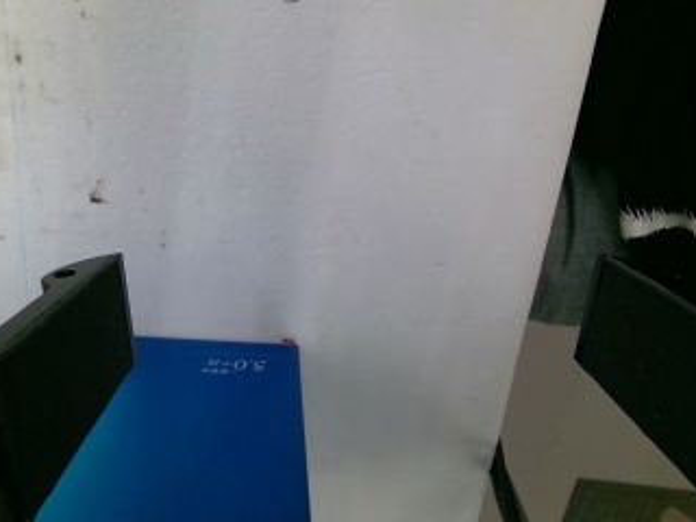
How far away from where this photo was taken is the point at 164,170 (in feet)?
0.811

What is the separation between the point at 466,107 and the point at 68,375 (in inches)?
9.48

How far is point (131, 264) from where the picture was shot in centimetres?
25.8

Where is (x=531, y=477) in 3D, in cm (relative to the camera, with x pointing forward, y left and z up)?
(117.1, -44.3, -52.4)

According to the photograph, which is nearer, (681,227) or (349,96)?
(349,96)

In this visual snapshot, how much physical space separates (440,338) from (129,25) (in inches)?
9.66

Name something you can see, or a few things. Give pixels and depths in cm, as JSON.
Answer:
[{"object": "box", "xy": [181, 436], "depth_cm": 19.2}]

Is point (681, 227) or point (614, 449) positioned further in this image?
point (614, 449)

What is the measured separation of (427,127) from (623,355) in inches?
7.59

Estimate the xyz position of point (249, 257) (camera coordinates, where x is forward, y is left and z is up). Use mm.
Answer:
(267, 57, 2)

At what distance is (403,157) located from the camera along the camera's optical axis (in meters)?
0.264

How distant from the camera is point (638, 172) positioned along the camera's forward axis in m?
0.355

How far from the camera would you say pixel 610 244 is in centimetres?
39.2

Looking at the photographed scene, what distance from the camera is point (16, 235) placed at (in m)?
0.245

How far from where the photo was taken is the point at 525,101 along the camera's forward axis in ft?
0.869

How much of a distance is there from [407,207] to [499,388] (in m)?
0.138

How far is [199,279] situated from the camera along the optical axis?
267 mm

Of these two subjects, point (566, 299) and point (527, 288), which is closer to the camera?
point (527, 288)
